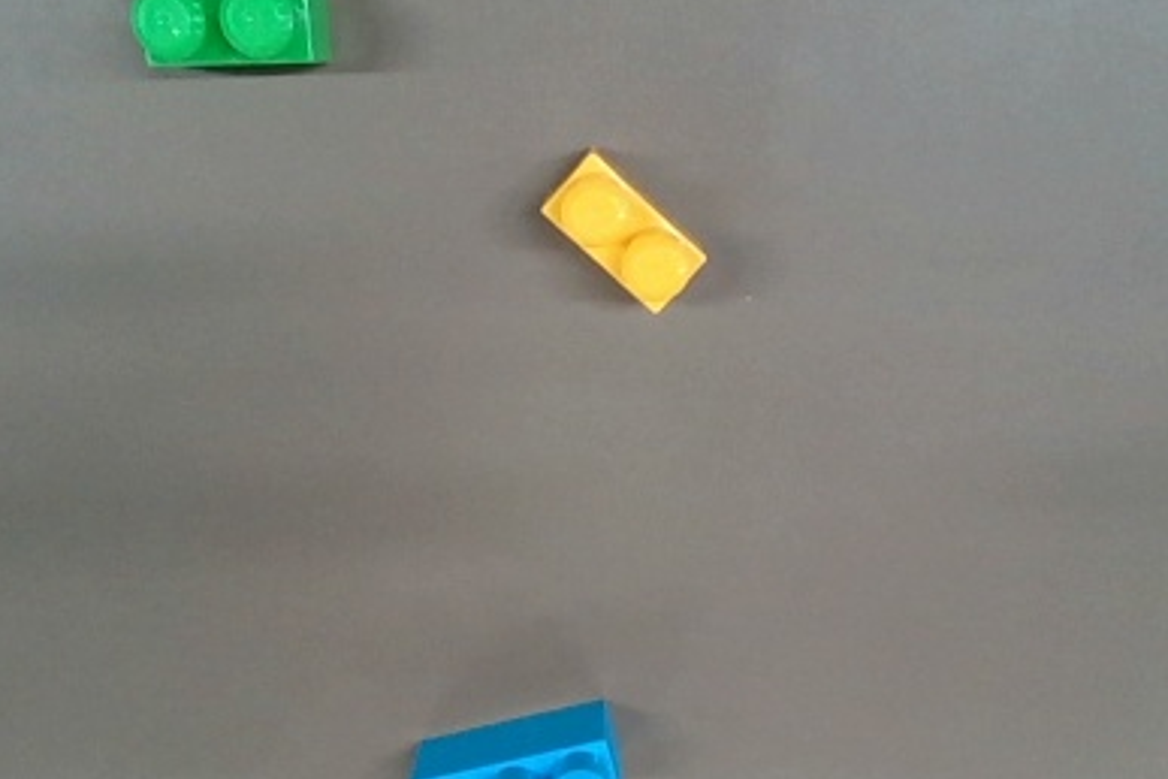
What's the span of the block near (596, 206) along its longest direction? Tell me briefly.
About 6.2 cm, I think.
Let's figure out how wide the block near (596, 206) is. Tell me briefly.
Close to 3.1 cm.
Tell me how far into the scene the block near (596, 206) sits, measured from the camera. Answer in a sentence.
That's 45.5 cm.
